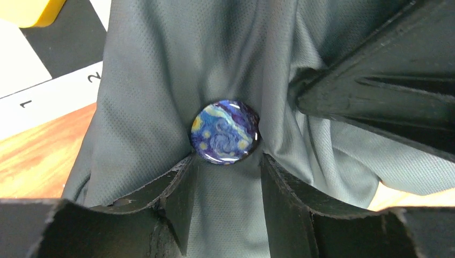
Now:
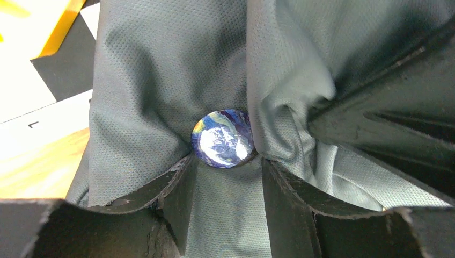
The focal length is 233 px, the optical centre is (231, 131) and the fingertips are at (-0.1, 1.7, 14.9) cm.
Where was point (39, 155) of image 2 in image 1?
[33, 138]
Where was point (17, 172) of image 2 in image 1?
[8, 157]
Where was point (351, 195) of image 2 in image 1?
[351, 168]
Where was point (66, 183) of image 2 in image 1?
[62, 168]
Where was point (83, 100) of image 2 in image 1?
[81, 77]
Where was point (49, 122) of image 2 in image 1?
[42, 101]
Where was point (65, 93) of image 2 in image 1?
[61, 69]
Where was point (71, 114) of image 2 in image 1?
[68, 93]
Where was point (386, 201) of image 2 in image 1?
[382, 170]
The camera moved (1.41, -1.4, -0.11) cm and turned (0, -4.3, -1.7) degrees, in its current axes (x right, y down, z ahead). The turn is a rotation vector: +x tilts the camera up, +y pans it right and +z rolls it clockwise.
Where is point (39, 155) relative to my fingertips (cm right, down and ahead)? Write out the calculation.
In image 1: (33, 138)
Lens distortion: small
Corrected for the turn = (33, 138) rotated by (0, 4.3, 1.7) degrees = (61, 132)
Shift in y = 132 - 155 = -23 px
Pixels from centre = 132 - 131 = 1 px
Depth = (focal length · move down - pixels from centre · move ahead) / shift = (233 · (-1.4) - 1 · (-0.11)) / (-23) = (-326.2 - (-0.11)) / (-23) = -326.09 / (-23) = 14.2 cm
Right of the camera ≈ -11.9 cm
Down from the camera ≈ 1.5 cm
From the fingertips = (right, down, depth) - fingertips = (-11.9, 1.5, 14.2) - (-0.1, 1.7, 14.9) = (-11.8, -0.2, -0.7) cm
Between the fingers? no
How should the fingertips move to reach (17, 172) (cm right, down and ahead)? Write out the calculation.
In image 1: (8, 157)
Lens distortion: small
Corrected for the turn = (8, 157) rotated by (0, 4.3, 1.7) degrees = (39, 149)
Shift in y = 149 - 172 = -23 px
Pixels from centre = 149 - 131 = 18 px
Depth = (focal length · move down - pixels from centre · move ahead) / shift = (233 · (-1.4) - 18 · (-0.11)) / (-23) = (-326.2 - (-1.98)) / (-23) = -324.22 / (-23) = 14.1 cm
Right of the camera ≈ -13.1 cm
Down from the camera ≈ 2.5 cm
From the fingertips = (right, down, depth) - fingertips = (-13.1, 2.5, 14.1) - (-0.1, 1.7, 14.9) = (-13.0, 0.8, -0.8) cm
Between the fingers? no
